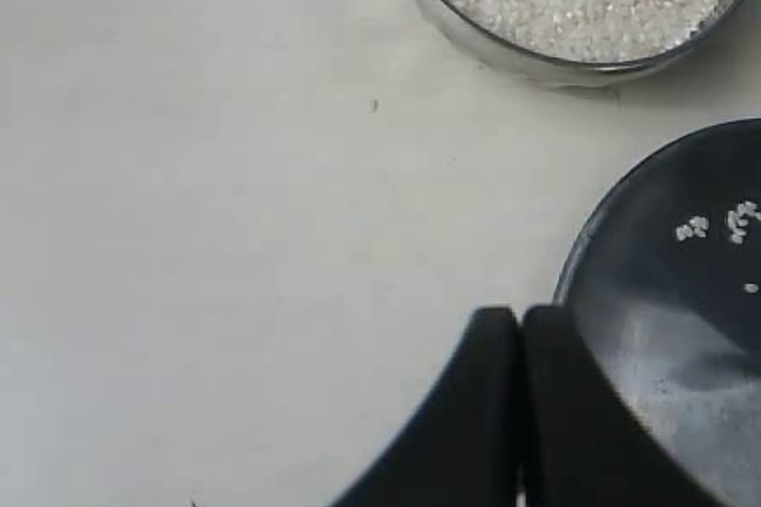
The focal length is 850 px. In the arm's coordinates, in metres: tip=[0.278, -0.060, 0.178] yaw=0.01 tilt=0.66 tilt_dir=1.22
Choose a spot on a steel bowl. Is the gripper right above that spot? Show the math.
Steel bowl: at (579, 74)
Where the gripper would land: (372, 368)
Offset right in the picture ≈ 0.055 m
Offset up in the picture ≈ 0.090 m
Picture right, in the arm's axes = (cos(yaw), sin(yaw)) = (cos(0.01), sin(0.01)) = (1.000, 0.010)
Picture up, in the arm's axes = (-sin(yaw), cos(yaw)) = (-0.010, 1.000)
Move = offset right · picture right + offset up · picture up = 0.055 · (1.000, 0.010) + 0.090 · (-0.010, 1.000) = (0.054, 0.091) m
New position = tip + move = (0.278, -0.060) + (0.054, 0.091) = (0.332, 0.031) m
Length of the move = √(0.054² + 0.091²) = 0.106 m
Lined up (within 0.02 m)? 0.106 ≥ 0.02, so no
